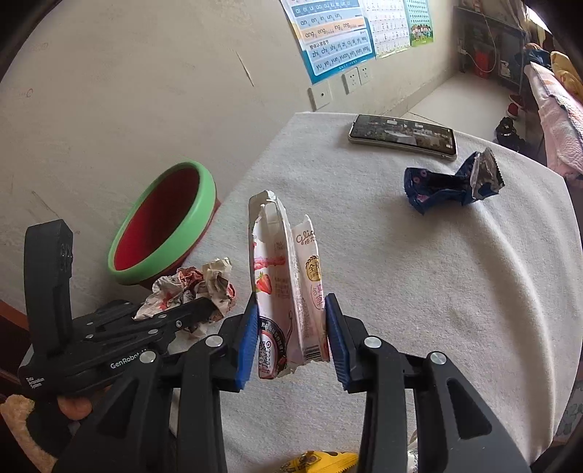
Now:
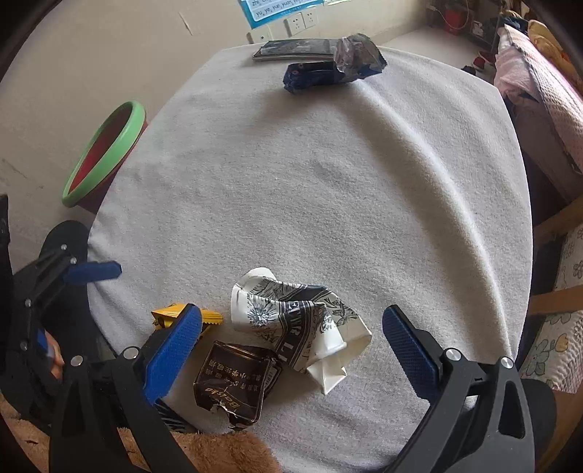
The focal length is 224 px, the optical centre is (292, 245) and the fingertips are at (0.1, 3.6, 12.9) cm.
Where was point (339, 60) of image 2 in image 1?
[472, 184]
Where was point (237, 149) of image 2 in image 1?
[367, 282]
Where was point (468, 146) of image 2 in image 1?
[553, 270]
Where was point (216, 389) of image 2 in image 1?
out of view
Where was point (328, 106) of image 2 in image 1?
[454, 233]
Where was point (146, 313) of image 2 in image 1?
[259, 446]
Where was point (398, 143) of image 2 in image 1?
[515, 287]
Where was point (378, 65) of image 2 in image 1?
[496, 184]
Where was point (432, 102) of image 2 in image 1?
[529, 221]
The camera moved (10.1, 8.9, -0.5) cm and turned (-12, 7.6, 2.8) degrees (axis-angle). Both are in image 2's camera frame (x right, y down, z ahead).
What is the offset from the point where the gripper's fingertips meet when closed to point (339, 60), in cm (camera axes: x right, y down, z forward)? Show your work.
In image 1: (472, 184)
Lens distortion: too large to triangulate
Depth by eye: about 16.9 cm
Right of the camera: about 4.9 cm
Down from the camera: about -19.2 cm
Offset = (right, down, depth) - fingertips = (4.9, -19.2, 16.9) - (0.1, 3.6, 12.9) = (4.8, -22.8, 4.0) cm
Between the fingers? no
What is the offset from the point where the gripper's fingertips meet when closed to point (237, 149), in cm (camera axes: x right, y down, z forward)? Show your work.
In image 1: (367, 282)
Lens distortion: too large to triangulate
Depth by eye: about 21.3 cm
Right of the camera: about -5.7 cm
Down from the camera: about -10.0 cm
Offset = (right, down, depth) - fingertips = (-5.7, -10.0, 21.3) - (0.1, 3.6, 12.9) = (-5.8, -13.6, 8.4) cm
Between the fingers? no
